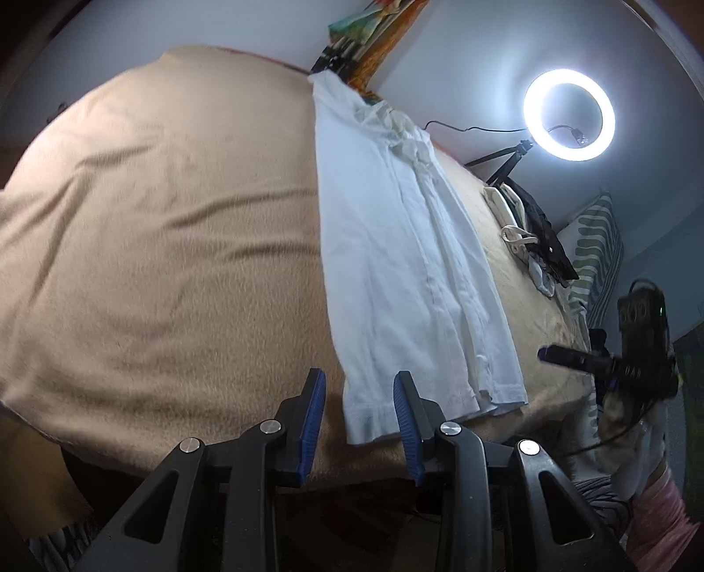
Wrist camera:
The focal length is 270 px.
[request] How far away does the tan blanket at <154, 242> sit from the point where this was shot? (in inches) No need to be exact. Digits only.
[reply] 5
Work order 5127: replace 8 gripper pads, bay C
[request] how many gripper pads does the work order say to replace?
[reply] 8 gripper pads
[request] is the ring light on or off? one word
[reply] On
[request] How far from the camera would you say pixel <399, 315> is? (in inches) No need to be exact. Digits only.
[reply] 7
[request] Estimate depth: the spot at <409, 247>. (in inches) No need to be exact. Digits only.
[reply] 9
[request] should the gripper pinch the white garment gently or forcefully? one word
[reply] Gently
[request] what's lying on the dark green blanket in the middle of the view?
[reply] The blanket is tan; a white garment
